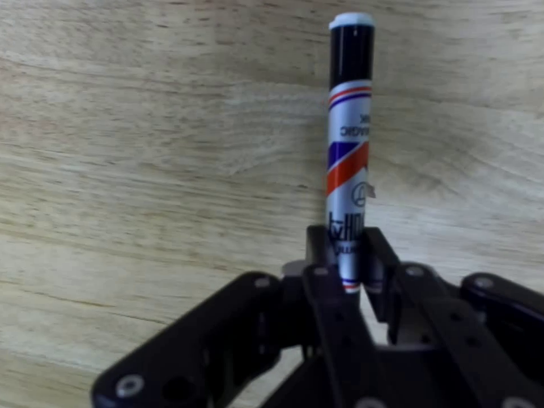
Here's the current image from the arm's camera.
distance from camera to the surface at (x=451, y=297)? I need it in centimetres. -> 10.7 cm
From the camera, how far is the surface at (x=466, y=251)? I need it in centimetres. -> 21.5 cm
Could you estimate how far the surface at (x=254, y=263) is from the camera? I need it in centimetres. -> 23.8 cm
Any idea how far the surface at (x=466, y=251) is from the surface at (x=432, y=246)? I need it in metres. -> 0.017 m
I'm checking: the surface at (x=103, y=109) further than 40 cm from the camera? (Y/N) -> N
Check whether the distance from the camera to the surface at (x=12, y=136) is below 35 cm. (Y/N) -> Y
